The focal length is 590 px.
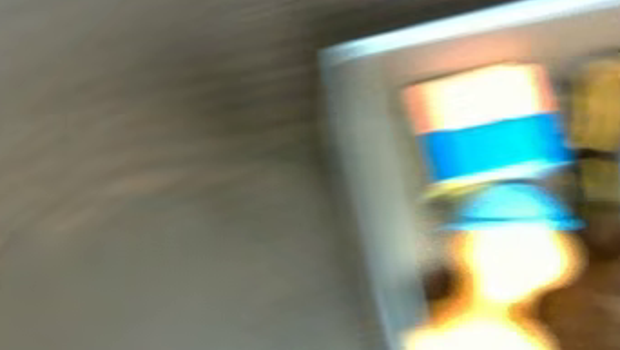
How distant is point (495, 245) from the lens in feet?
0.894

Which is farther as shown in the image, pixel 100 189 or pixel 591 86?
pixel 100 189

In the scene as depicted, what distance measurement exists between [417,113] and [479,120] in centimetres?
2.8

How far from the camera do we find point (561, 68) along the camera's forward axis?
309 millimetres

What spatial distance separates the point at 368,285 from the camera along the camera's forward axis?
0.318m

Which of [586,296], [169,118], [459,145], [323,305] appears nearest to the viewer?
[586,296]

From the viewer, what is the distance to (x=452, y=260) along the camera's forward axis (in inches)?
11.01

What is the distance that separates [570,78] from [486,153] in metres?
0.075

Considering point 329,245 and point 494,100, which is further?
point 329,245

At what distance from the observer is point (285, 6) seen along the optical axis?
359mm

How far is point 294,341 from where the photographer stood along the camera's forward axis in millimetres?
311

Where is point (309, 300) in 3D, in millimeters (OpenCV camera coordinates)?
(-1, 68, 316)

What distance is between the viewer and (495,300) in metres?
0.271

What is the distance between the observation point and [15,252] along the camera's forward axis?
0.322 meters

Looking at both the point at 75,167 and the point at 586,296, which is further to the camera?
the point at 75,167

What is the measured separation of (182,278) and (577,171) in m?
0.206

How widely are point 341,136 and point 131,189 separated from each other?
4.87 inches

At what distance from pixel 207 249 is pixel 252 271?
0.092 ft

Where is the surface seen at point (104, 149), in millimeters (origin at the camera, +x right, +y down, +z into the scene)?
(-121, -15, 337)

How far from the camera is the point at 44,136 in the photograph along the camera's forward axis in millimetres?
339

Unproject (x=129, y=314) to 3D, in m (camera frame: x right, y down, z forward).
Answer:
(-0.100, 0.077, 0.313)

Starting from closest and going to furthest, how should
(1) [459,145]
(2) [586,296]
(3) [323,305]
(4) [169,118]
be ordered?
(2) [586,296] → (1) [459,145] → (3) [323,305] → (4) [169,118]

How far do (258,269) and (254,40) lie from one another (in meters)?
0.136
